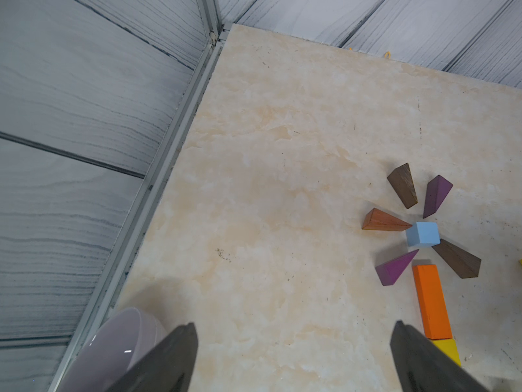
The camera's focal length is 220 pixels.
Question: What is the distance that the fingertips are from the pinwheel at (421,223)? [mm] Digits only.
Answer: 290

